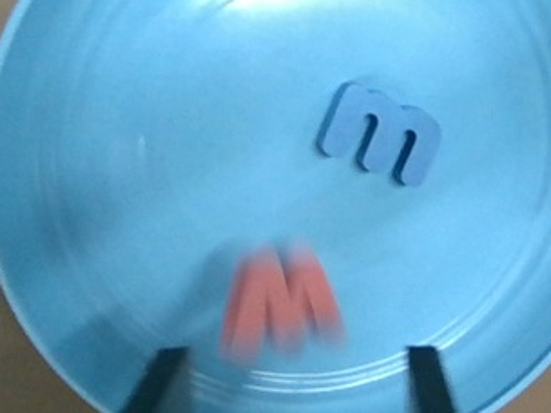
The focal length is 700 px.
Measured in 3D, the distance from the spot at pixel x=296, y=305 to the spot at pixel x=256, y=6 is 9.7 centimetres.
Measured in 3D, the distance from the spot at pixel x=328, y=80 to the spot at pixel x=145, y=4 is 5.9 centimetres.
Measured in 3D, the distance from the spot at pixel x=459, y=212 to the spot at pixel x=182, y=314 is 9.6 centimetres.
